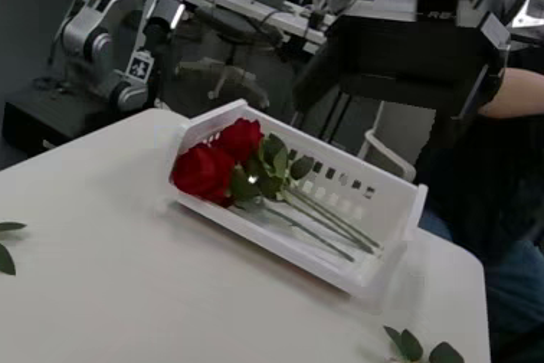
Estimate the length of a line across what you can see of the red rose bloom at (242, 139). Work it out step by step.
Real size: about 6.0 cm
Edge pixels: (227, 127), (256, 150)
Apparent size = sqrt((256 - 227)^2 + (150 - 127)^2) = 37 px
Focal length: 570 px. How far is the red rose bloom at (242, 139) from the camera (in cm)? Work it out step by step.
Distance = focal length * real size / apparent size = 570 * 6.0 / 37 = 92.4 cm
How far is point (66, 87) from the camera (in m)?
2.742
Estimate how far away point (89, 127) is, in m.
2.408
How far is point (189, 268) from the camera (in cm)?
74.5
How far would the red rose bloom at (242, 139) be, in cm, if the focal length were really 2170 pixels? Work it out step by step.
Distance = focal length * real size / apparent size = 2170 * 6.0 / 37 = 351.9 cm
